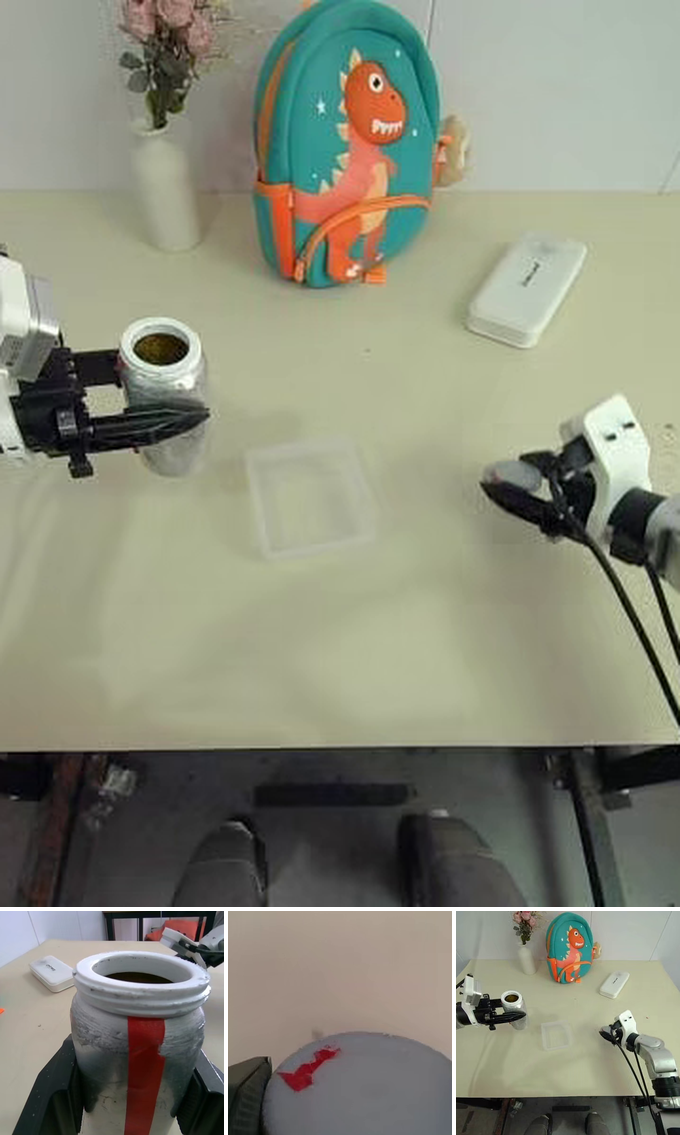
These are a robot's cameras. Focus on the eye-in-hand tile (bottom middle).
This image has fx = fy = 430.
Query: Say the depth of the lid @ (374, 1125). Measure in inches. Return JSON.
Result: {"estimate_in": 3.2}
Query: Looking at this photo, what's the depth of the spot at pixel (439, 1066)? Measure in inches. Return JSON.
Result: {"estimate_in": 3.7}
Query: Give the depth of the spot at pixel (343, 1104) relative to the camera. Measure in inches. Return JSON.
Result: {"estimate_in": 3.4}
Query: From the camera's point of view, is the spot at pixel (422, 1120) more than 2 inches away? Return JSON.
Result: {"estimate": true}
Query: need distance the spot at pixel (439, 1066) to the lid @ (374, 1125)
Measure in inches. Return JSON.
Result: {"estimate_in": 0.9}
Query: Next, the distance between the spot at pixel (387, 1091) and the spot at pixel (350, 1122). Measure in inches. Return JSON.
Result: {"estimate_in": 0.5}
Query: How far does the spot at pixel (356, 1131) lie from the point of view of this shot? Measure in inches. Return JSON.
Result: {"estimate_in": 3.2}
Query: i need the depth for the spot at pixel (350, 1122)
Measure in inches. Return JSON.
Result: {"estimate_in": 3.2}
